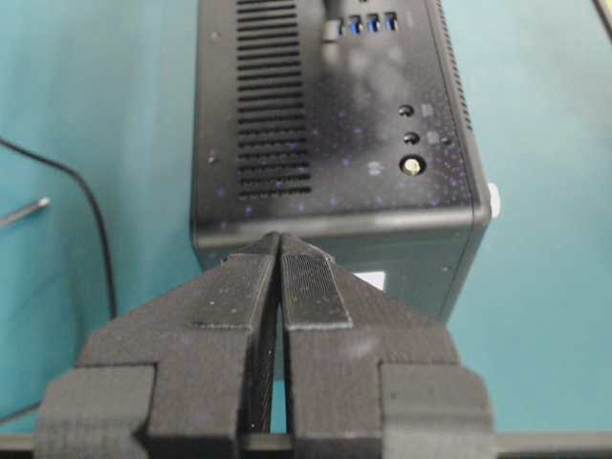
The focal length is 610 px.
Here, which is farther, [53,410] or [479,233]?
[479,233]

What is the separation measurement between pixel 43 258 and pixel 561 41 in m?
0.470

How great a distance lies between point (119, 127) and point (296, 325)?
460mm

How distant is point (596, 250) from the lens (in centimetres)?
43.4

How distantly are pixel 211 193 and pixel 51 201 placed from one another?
0.285m

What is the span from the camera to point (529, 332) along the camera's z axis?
40.7 centimetres

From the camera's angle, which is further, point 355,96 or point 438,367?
point 355,96

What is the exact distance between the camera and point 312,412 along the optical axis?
73 millimetres

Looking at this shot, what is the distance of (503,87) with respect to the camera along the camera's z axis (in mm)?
512

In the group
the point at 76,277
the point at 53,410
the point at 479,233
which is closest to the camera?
the point at 53,410

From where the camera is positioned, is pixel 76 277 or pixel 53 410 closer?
pixel 53 410

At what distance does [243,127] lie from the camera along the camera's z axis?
0.850 ft

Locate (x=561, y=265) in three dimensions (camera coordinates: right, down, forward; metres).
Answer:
(0.190, 0.028, 0.430)

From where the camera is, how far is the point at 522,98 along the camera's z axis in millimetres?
506

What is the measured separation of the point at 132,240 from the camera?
458 mm

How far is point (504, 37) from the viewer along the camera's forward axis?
1.771 feet

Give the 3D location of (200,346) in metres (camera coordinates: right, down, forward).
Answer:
(-0.013, 0.017, 0.084)

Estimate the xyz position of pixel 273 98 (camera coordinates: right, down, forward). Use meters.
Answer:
(-0.009, -0.056, 0.268)

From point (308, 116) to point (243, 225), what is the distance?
0.192 feet

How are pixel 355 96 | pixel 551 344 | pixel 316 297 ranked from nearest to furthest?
pixel 316 297
pixel 355 96
pixel 551 344

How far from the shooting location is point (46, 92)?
53.6 cm

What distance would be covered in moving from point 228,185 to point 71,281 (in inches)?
9.77

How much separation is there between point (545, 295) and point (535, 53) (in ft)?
0.755
